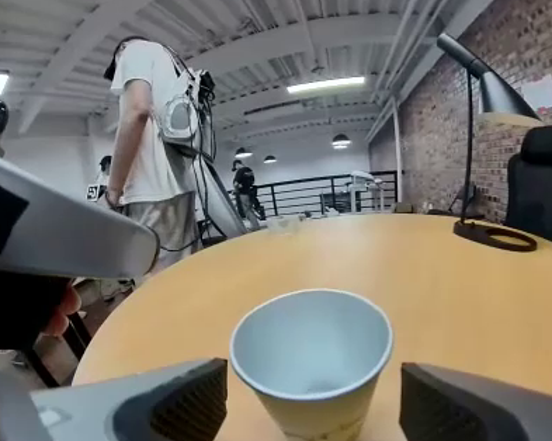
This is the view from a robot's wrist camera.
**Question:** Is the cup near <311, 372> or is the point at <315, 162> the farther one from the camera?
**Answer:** point at <315, 162>

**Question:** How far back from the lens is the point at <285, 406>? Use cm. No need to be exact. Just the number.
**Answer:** 7

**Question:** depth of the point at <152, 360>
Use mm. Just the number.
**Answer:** 201

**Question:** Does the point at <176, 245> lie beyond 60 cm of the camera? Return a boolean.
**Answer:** True

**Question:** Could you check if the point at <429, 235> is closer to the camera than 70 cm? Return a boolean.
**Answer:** True

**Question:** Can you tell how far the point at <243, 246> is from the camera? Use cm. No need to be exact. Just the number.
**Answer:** 64

